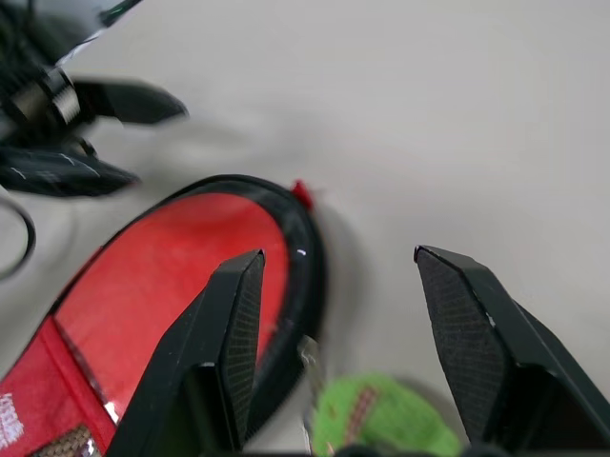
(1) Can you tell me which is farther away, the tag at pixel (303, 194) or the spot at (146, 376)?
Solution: the tag at pixel (303, 194)
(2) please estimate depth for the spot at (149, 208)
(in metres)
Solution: around 0.309 m
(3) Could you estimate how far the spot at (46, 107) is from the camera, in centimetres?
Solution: around 23.6 cm
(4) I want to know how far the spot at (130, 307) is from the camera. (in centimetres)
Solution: around 23.2 cm
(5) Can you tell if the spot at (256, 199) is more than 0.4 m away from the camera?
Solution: no
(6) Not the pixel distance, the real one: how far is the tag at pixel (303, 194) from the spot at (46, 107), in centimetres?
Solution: around 17.3 cm
